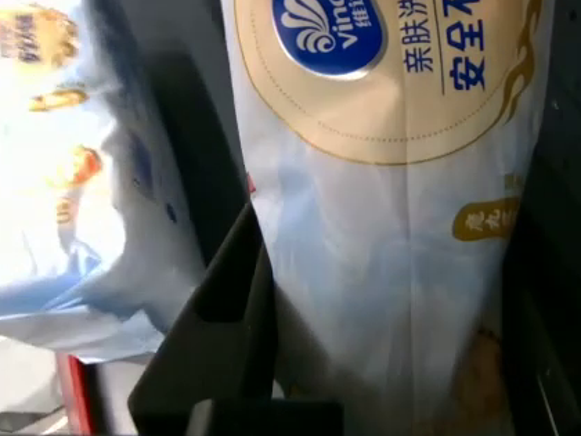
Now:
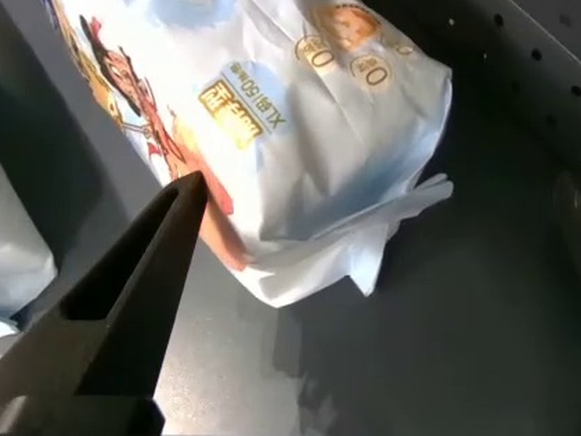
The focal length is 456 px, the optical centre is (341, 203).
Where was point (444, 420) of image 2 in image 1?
out of view
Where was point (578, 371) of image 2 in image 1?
out of view
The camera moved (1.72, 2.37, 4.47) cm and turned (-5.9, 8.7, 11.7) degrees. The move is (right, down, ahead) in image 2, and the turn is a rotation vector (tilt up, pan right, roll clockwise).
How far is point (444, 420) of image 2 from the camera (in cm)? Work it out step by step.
Same point in image 1: out of view, so can't triangulate
Depth ≈ 17.9 cm
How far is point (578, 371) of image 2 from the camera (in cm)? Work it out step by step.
Same point in image 1: out of view, so can't triangulate
Depth ≈ 19.1 cm
